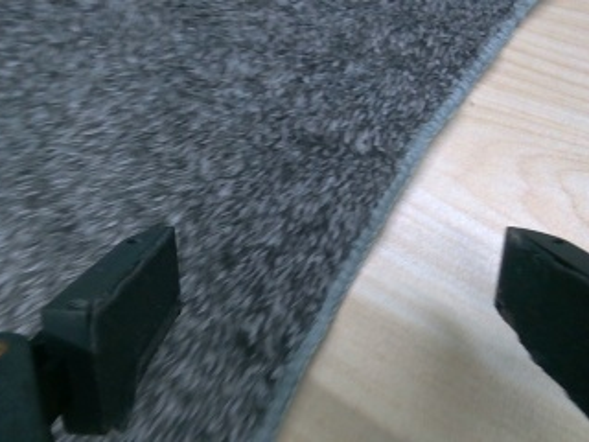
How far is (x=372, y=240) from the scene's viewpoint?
12.5cm

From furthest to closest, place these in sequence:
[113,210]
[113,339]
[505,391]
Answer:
[113,210] > [505,391] > [113,339]

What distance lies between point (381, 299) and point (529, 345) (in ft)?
0.143

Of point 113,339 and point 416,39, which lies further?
point 416,39

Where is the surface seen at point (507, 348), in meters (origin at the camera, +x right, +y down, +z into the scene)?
(0.059, 0.035, 0.108)

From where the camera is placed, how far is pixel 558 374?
7.2 centimetres

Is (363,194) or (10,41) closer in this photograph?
(363,194)

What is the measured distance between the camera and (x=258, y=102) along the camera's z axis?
0.490ft

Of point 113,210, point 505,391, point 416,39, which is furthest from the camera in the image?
point 416,39

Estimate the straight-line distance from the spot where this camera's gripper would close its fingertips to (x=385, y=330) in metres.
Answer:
0.029

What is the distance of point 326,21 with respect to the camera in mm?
168

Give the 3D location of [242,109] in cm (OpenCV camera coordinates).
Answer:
(-1.9, -4.2, 15.0)

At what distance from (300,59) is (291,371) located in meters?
0.117

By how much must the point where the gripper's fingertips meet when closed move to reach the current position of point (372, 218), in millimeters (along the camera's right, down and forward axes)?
(14, -7, 16)

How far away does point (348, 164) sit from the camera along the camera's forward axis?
0.449 feet

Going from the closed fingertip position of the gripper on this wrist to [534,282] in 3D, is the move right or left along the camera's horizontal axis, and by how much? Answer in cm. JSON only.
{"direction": "right", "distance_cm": 3.6}

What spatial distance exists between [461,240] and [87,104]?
147 millimetres

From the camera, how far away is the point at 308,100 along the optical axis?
0.480 ft

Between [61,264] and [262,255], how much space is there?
5.8cm

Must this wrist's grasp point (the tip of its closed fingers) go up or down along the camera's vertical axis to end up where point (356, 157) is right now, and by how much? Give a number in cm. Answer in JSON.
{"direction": "up", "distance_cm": 2.8}

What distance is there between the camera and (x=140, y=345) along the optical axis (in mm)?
74

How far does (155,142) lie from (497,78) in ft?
0.430

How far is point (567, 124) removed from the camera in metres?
0.138

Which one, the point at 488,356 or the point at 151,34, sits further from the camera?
the point at 151,34

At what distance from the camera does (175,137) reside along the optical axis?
148mm

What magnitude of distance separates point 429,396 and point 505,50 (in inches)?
5.27

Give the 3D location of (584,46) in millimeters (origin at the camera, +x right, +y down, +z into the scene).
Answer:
(114, -68, 153)
